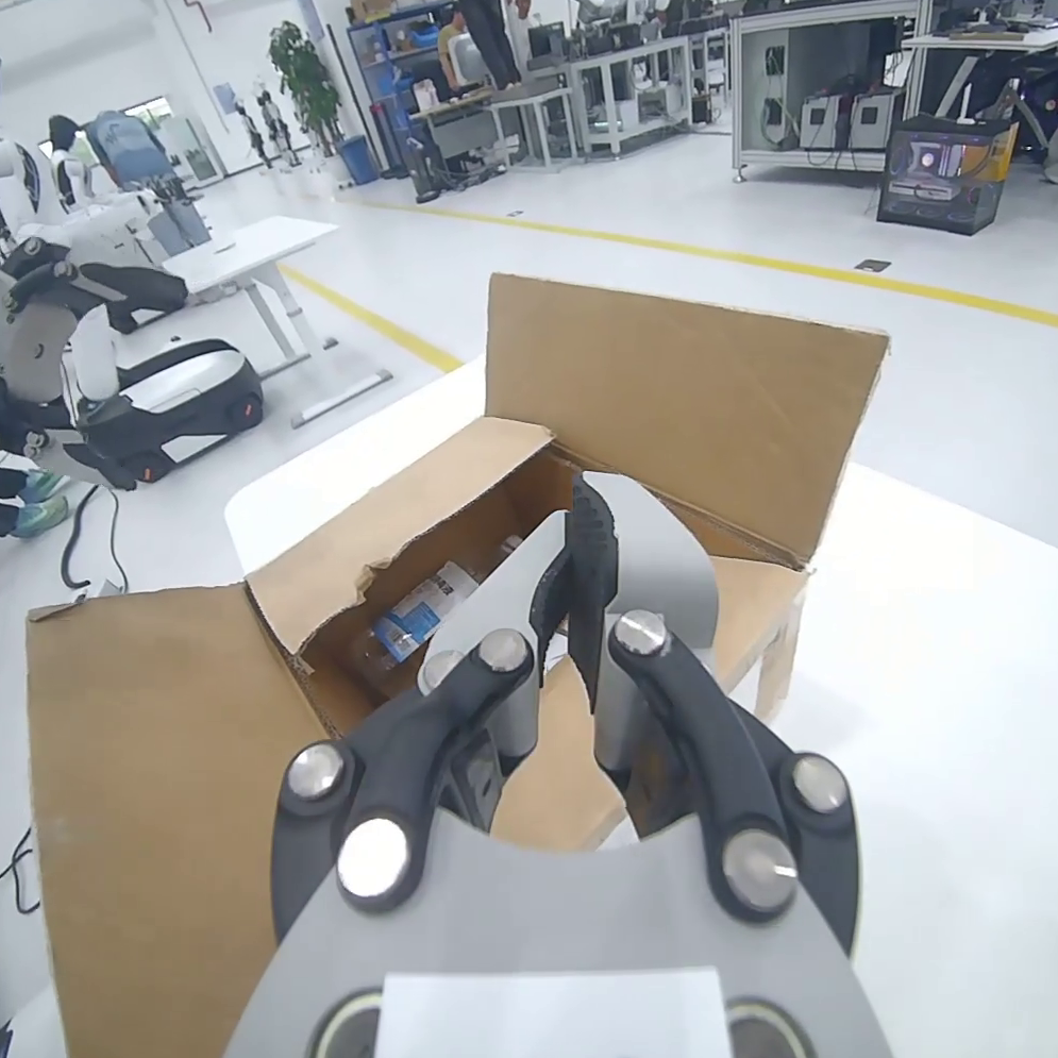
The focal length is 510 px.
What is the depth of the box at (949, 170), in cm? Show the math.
Real span ≈ 50.4 cm
Endpoints: (887, 160), (1004, 180)
Span in pixels = √((1004 − 887)² + (180 − 160)²) = 119 px
Distance from the camera = focal length × real span / span in pixels = 510 × 50.4 / 119 = 216.0 cm
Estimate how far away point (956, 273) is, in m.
1.93
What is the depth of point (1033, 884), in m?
0.27
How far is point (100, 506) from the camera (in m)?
1.89
